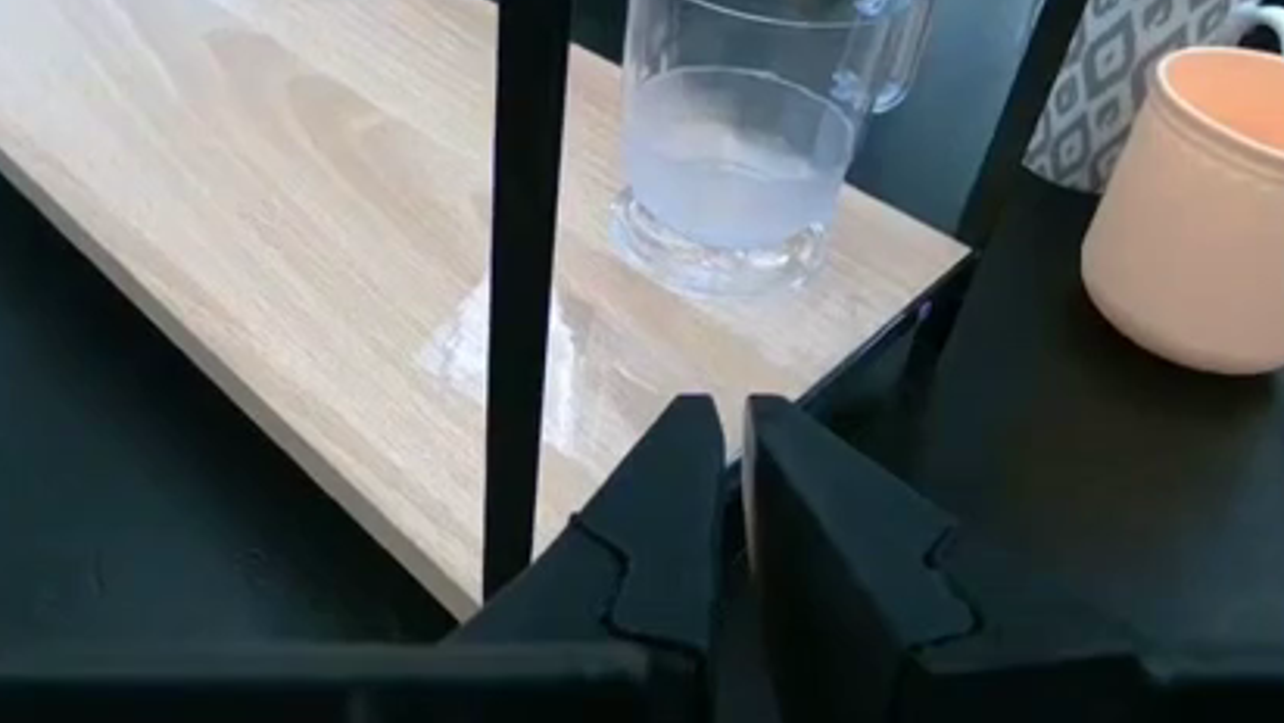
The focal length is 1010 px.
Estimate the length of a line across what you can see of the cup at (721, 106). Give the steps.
Physical span ≈ 6.4 cm
Edge pixels: (626, 97), (864, 120)
Span in the image = √((864 - 626)² + (120 - 97)²) = 239 px
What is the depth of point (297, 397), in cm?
24.6
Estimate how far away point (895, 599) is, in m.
0.063
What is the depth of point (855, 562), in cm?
6.8
